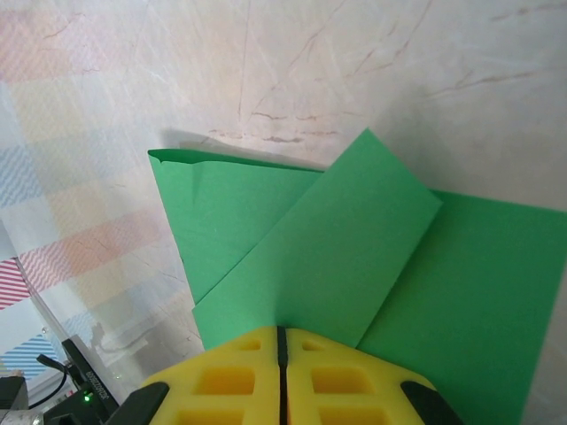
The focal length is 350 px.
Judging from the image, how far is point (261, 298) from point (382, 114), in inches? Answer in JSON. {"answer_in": 2.3}
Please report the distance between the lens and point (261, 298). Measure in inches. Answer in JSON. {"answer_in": 3.6}
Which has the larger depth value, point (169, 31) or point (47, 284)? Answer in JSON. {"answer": "point (47, 284)"}
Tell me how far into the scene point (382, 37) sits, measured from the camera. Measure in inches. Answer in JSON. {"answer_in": 1.9}
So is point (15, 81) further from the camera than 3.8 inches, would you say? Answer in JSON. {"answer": true}
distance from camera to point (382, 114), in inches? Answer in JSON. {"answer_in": 2.1}
